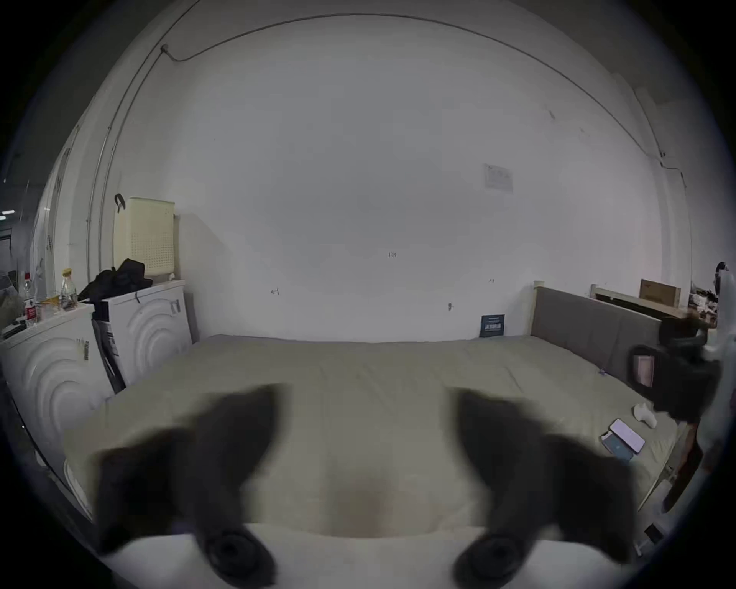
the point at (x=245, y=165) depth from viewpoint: 100.1 centimetres
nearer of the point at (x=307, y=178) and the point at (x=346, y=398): the point at (x=346, y=398)
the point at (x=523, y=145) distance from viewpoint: 100.2 centimetres
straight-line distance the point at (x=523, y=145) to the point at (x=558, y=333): 124.5 centimetres
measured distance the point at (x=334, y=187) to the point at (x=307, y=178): 16.4 centimetres
